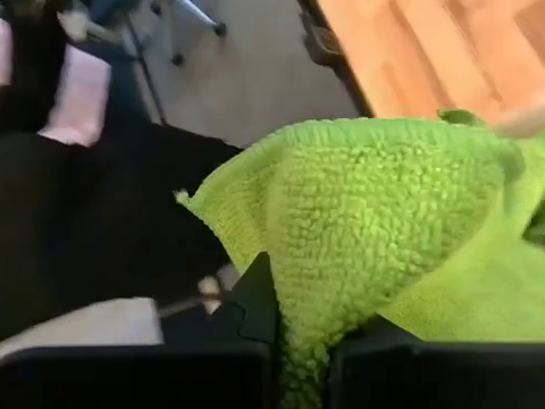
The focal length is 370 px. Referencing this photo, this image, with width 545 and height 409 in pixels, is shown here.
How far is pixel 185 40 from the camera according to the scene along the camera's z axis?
6.861 ft

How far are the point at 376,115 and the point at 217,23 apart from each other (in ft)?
5.23

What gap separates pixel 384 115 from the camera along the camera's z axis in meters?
0.53

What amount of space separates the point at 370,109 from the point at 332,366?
1.728ft

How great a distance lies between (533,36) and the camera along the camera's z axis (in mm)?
415

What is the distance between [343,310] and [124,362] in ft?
0.15

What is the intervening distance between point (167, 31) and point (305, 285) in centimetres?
238.1

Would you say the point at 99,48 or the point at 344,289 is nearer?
the point at 344,289

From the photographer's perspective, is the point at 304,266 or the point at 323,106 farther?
the point at 323,106

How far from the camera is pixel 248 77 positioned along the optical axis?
1815 mm

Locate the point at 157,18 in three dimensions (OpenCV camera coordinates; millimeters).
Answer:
(-716, -1152, 2232)

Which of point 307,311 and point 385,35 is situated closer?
point 307,311

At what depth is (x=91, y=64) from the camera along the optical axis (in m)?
2.15

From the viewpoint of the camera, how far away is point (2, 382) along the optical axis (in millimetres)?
33

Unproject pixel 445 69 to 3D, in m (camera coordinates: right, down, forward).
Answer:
(0.216, -0.169, 0.474)

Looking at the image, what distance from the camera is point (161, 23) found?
86.23 inches

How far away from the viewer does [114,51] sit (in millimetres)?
2397

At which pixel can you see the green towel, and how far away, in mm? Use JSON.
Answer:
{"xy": [303, 312], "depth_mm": 77}
